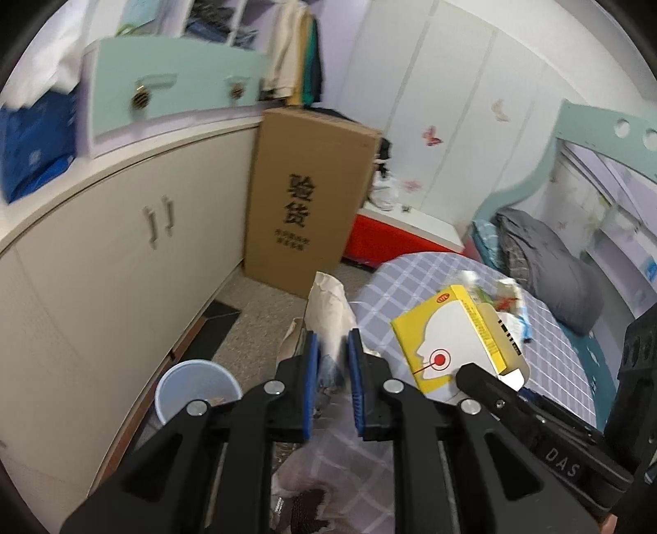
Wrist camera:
Determine whether the crumpled grey paper bag seen at <328, 312> is positioned at a distance of less than 7.1 inches from the camera.
Yes.
How far is the tall cardboard box seen at <308, 213> located from the grey blanket seen at <542, 263>? Answer in inches. Number only.
45.9
Please report the distance between the lens and the light blue bin seen at <197, 390>. Answer in inches. Number only.
26.9
Could you check which is nearer to the camera, the grey blanket seen at <542, 263> or the spot at pixel <183, 391>?
spot at pixel <183, 391>
